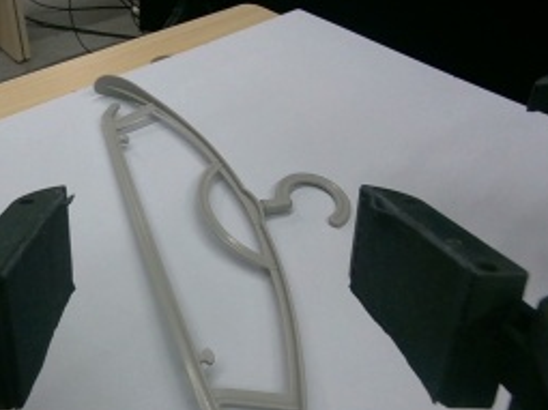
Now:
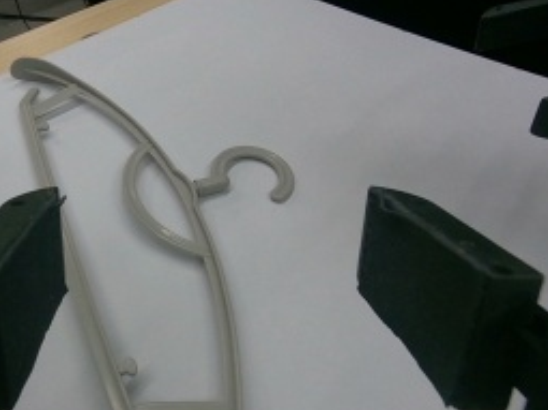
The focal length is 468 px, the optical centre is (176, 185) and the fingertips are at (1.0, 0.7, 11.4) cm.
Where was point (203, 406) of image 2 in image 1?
[270, 397]
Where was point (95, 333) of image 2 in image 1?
[177, 325]
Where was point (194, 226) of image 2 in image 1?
[261, 241]
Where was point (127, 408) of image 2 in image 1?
[207, 391]
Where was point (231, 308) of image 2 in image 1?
[295, 315]
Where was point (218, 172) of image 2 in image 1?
[282, 194]
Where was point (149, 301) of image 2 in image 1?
[221, 303]
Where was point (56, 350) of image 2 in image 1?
[139, 339]
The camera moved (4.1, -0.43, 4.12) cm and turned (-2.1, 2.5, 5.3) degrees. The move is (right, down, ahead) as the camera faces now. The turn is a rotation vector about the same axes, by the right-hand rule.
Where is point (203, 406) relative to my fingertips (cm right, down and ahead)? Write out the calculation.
In image 1: (270, 397)
Lens distortion: small
Corrected for the turn = (270, 397) rotated by (2.1, -2.5, -5.3) degrees = (266, 367)
Parallax in x = 266 - 203 = 63 px
Pixels from centre = 266 - 176 = 90 px
Depth = (focal length · move right - pixels from centre · move ahead) / parallax = (468 · 4.1 - 90 · 4.12) / 63 = (1918.8 - 370.8) / 63 = 1548 / 63 = 24.6 cm
Right of the camera = (x - centre x) · depth / focal length = (203 - 176) · 24.6 / 468 = 1.4 cm
Down from the camera = (y - centre y) · depth / focal length = (406 - 185) · 24.6 / 468 = 11.6 cm
Offset = (right, down, depth) - fingertips = (1.4, 11.6, 24.6) - (1.0, 0.7, 11.4) = (0.4, 10.9, 13.2) cm
Is that point where the fingertips would close? no
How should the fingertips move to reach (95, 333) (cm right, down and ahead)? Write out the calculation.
In image 1: (177, 325)
Lens distortion: small
Corrected for the turn = (177, 325) rotated by (2.1, -2.5, -5.3) degrees = (169, 307)
Parallax in x = 169 - 95 = 74 px
Pixels from centre = 169 - 176 = -7 px
Depth = (focal length · move right - pixels from centre · move ahead) / parallax = (468 · 4.1 - (-7) · 4.12) / 74 = (1918.8 - (-28.84)) / 74 = 1947.64 / 74 = 26.3 cm
Right of the camera = (x - centre x) · depth / focal length = (95 - 176) · 26.3 / 468 = -4.6 cm
Down from the camera = (y - centre y) · depth / focal length = (333 - 185) · 26.3 / 468 = 8.3 cm
Offset = (right, down, depth) - fingertips = (-4.6, 8.3, 26.3) - (1.0, 0.7, 11.4) = (-5.6, 7.6, 14.9) cm
Is that point where the fingertips would close? no
